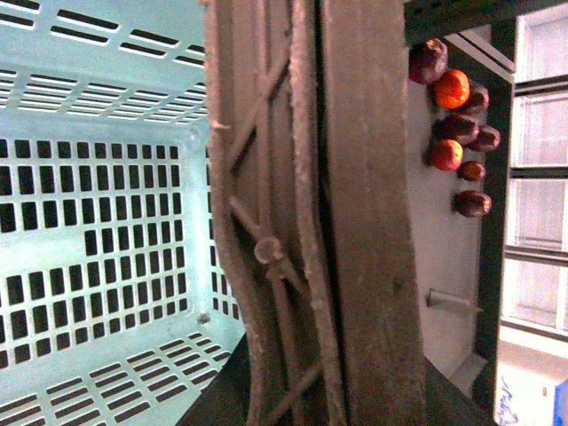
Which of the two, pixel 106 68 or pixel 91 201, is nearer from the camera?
pixel 106 68

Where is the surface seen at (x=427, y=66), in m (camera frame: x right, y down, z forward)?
(0.281, -0.296, 0.691)

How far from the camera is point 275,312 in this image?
79mm

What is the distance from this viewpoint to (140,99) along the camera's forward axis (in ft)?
0.809

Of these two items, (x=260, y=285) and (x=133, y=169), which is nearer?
(x=260, y=285)

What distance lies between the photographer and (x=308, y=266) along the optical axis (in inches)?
2.89

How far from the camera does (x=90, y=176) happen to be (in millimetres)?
289

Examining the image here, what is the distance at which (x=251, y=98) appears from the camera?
0.248 ft

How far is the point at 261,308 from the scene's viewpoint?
7.9 cm

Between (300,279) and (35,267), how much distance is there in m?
0.272

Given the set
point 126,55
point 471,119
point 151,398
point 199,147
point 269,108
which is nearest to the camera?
point 269,108

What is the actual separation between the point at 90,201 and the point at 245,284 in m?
0.262

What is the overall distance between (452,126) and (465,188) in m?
0.262

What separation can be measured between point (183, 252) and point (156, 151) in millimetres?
100

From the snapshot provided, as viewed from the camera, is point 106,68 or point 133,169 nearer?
point 106,68

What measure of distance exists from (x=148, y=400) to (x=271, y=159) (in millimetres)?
263

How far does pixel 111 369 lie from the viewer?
11.72 inches

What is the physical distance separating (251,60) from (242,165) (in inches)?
0.87

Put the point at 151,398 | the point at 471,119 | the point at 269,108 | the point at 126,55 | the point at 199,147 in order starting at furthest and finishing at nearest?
the point at 471,119, the point at 199,147, the point at 151,398, the point at 126,55, the point at 269,108

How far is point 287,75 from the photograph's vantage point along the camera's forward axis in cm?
7.4

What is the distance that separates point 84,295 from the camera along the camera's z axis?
0.953ft

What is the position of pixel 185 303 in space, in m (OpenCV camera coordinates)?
(-0.098, 0.086, 0.351)

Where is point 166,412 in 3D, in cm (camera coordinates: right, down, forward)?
(-8.6, 14.2, 25.6)
